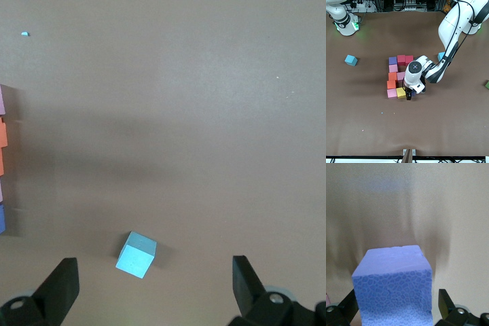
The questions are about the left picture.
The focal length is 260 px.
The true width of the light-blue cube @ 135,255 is 2.6 inches.
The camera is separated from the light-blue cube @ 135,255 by 20.7 inches.
